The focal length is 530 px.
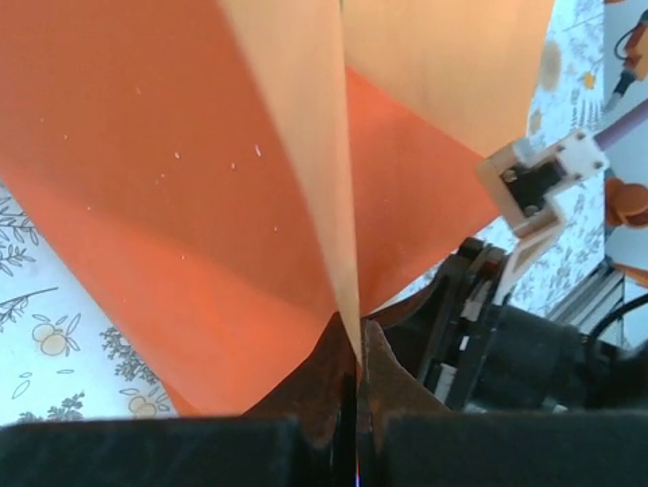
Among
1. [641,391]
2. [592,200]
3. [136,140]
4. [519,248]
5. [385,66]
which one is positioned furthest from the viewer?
[592,200]

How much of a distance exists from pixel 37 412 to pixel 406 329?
17.3 cm

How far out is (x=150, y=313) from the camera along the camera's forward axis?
232 mm

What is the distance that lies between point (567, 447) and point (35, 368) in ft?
0.815

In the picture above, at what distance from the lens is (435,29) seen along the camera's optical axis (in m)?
0.358

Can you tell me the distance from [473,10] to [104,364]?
0.334 meters

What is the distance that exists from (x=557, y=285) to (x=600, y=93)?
21.6cm

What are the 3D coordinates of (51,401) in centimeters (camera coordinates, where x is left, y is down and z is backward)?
(12.1, 7.0, -23.8)

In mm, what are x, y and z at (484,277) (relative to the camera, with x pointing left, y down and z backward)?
(-79, 17, -257)

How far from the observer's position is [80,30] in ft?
0.658

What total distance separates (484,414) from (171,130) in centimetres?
19.5

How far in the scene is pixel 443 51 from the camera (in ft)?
1.202

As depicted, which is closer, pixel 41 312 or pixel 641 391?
pixel 641 391

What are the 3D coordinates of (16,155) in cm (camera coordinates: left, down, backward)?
(11.9, -3.4, -21.1)

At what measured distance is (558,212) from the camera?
229 mm

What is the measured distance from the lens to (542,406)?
246 millimetres

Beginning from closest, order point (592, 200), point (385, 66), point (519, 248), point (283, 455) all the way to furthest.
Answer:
1. point (283, 455)
2. point (519, 248)
3. point (385, 66)
4. point (592, 200)

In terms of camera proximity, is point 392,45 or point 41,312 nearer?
point 41,312

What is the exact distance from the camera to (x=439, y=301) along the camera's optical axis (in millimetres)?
255

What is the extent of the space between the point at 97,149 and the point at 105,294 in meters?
0.065

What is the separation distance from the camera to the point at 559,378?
0.245 m

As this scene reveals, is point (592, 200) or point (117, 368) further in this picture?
point (592, 200)

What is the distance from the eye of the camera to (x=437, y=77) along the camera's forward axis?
0.366 meters
